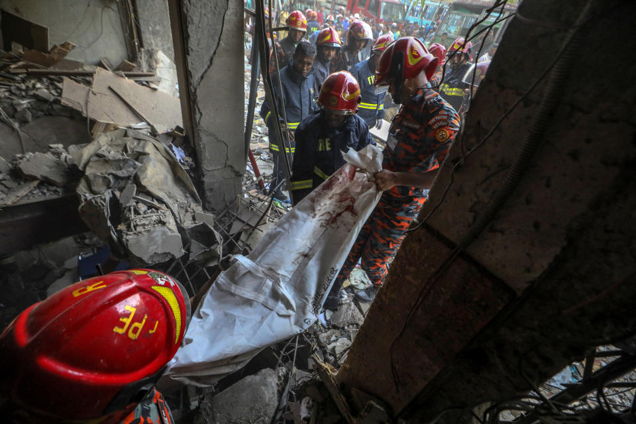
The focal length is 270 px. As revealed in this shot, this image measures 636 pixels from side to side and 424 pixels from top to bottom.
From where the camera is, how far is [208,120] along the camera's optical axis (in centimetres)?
328

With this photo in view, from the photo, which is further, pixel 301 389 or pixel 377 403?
pixel 301 389

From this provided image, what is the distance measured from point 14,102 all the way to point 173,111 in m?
1.91

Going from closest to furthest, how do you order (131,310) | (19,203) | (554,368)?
(554,368) → (131,310) → (19,203)

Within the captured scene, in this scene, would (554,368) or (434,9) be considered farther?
(434,9)

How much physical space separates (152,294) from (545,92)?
1460 millimetres

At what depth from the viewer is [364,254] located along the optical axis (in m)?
2.77

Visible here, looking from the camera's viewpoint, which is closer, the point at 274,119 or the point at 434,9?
the point at 274,119

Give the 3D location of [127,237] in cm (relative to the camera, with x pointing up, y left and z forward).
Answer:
(-22, 164, 232)

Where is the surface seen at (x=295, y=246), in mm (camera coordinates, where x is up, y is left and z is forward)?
(-252, 169, 1990)

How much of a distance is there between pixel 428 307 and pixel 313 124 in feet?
7.27

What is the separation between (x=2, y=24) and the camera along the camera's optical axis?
427cm

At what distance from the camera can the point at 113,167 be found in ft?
9.09

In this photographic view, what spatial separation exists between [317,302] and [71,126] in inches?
183

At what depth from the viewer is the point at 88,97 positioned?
4043 millimetres

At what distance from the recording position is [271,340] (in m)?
1.79

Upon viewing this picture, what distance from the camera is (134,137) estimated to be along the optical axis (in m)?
3.15

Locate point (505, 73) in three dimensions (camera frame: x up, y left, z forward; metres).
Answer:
(0.33, -0.44, 0.63)

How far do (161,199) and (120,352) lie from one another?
2078 millimetres

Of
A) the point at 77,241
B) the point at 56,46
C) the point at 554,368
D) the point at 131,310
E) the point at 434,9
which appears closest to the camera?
the point at 554,368

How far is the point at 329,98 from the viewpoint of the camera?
8.26 feet

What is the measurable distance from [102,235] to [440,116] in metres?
3.12

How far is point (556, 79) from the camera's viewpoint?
1.73ft
